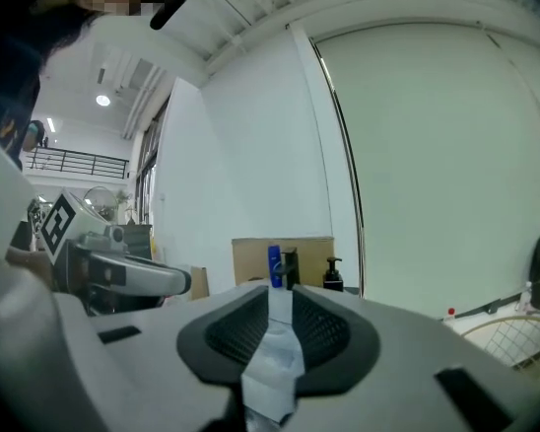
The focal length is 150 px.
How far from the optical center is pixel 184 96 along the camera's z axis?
1.60 m

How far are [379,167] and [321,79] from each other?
0.55 m

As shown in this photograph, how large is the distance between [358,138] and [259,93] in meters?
0.71

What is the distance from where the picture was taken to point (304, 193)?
2.184 ft

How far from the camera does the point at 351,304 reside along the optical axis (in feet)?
0.23

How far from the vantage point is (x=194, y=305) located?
0.07 m

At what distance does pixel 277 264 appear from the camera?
1.976 ft

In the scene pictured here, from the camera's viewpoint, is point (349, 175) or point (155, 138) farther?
point (155, 138)

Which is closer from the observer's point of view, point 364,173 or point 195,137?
point 364,173

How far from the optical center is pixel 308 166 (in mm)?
655

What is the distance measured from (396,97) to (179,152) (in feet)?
6.36

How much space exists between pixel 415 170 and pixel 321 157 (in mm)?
476

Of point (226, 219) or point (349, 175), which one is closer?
point (349, 175)

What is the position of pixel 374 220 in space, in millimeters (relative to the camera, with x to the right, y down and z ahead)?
(490, 23, 602)

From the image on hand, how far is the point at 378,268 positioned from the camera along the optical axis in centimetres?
57.9

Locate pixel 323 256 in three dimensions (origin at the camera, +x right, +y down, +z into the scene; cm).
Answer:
(21.8, 16.9, 57.3)

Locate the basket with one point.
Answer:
(527,343)

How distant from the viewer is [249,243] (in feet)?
2.66
